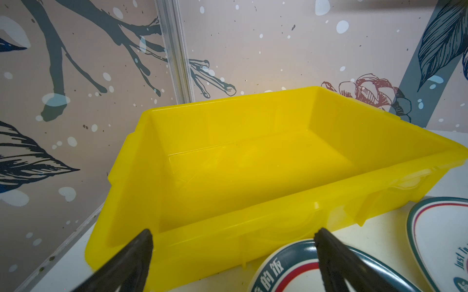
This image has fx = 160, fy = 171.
If the robot picked up the lettered plate near column 426, row 224, which way would it have to carry it in the image to reach the yellow plastic bin near column 234, row 173, down or up?
1. down
2. up
Answer: 2
The lettered plate near column 426, row 224 is where the yellow plastic bin near column 234, row 173 has to end up. Which way does it move, left or right?
1. left
2. right
Answer: 2
